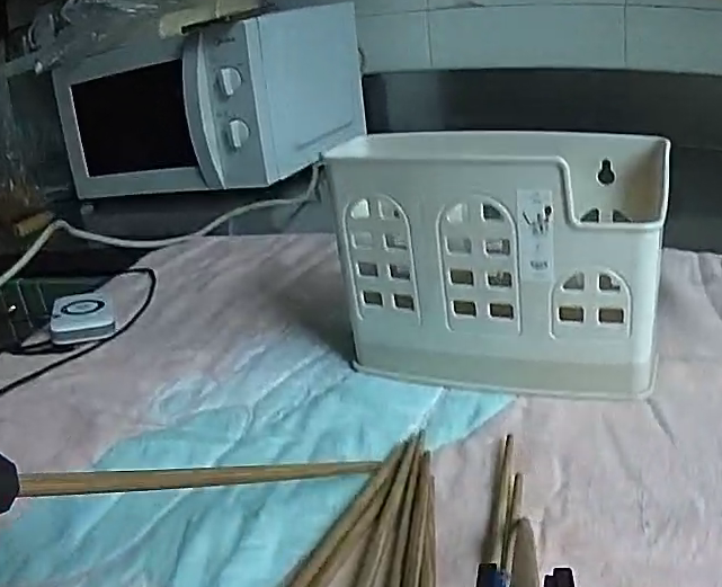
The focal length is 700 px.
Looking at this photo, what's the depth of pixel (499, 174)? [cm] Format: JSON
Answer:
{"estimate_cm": 35.5}
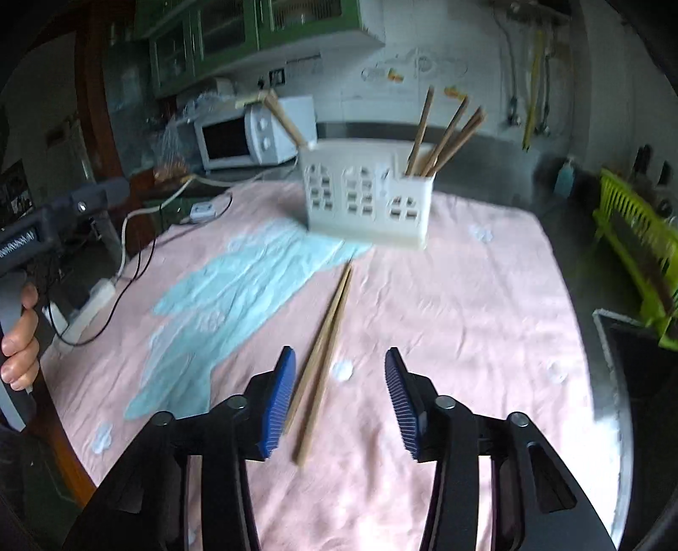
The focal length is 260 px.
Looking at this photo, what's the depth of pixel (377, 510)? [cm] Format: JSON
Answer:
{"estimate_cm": 13.6}
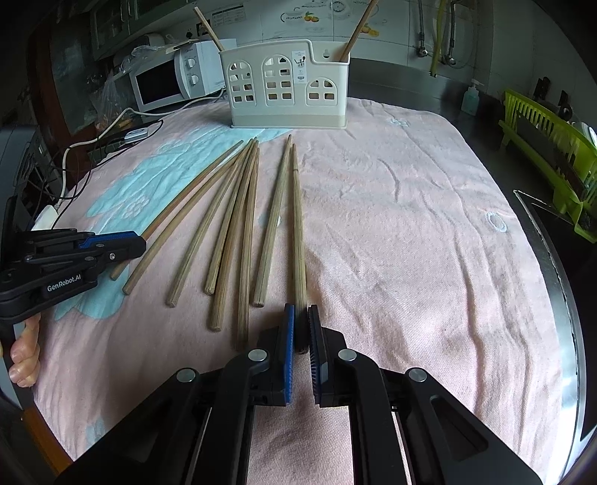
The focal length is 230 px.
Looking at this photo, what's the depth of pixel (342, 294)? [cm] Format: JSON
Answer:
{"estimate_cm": 13.5}
